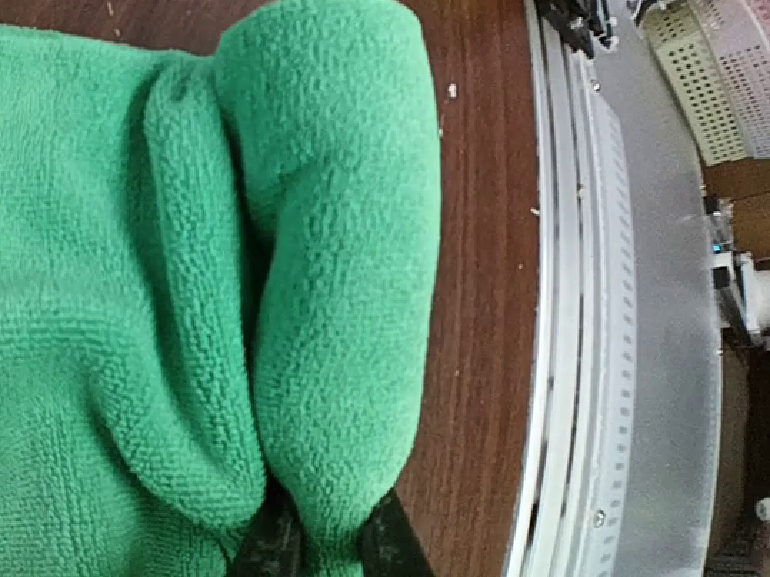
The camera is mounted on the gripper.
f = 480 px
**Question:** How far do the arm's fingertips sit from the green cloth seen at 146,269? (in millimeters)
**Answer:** 60

